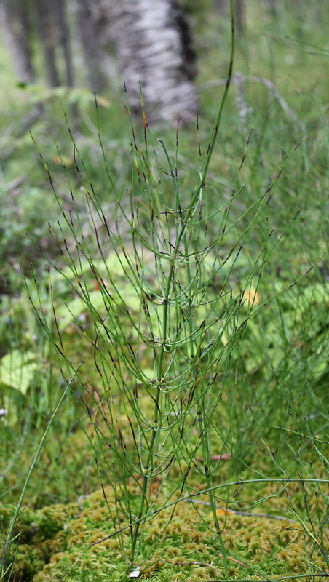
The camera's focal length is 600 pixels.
What is the longest measurement of the dry stick on ground near column 244, row 512?
Answer:
4.3in.
